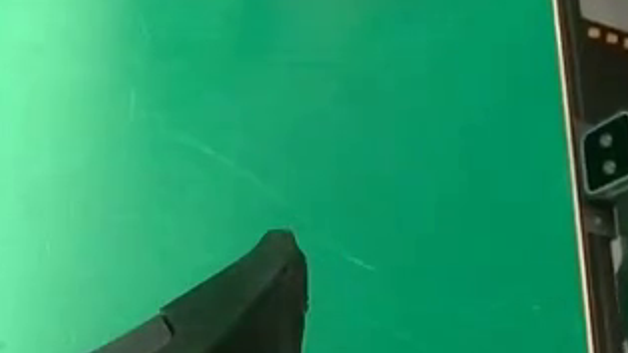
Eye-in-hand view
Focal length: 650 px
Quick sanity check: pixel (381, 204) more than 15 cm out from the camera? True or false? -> True.
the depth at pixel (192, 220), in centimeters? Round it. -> 32 cm.
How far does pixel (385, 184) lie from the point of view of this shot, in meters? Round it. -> 0.35 m.
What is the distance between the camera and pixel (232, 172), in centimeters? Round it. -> 33 cm.
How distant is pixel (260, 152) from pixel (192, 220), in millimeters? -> 50 mm.
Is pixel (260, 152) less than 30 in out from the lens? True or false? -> True.
